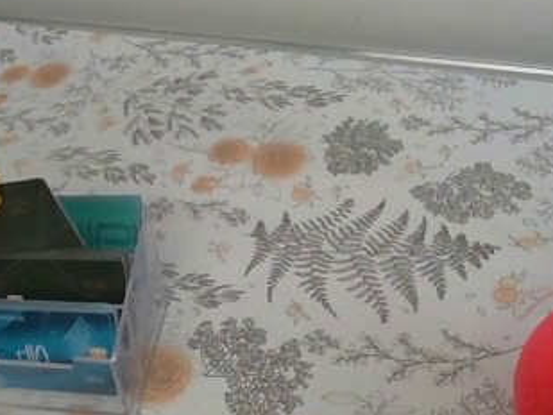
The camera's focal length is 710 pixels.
1. Tell me which of pixel (x=11, y=106) and pixel (x=539, y=299) is more distant from the lens. Answer in a sentence.
Pixel (x=11, y=106) is deeper.
2. What's the depth of pixel (x=45, y=122) in this frame? Report lengths in millimeters. Tell me briefly.
612 millimetres from the camera.
3. Tell me the distance between the camera and pixel (x=358, y=108). Report lengths in millimeters. Tell me briefly.
Roughly 564 millimetres.
4. Find the depth of pixel (x=317, y=337). Report lengths in millimeters. Answer in a sentence.
That's 422 millimetres.
5. From the camera's point of view, which is nearer: pixel (x=161, y=278) or pixel (x=106, y=88)? Tell me briefly.
Pixel (x=161, y=278), I think.
6. Please determine how far apart pixel (x=539, y=299) and pixel (x=161, y=278) are. Report lengths in millimeters. Tell me briefly.
234 millimetres or so.
7. Please give distance of pixel (x=106, y=88) from pixel (x=317, y=337). Report lengths in millimeters. Tell me briefly.
~331 millimetres
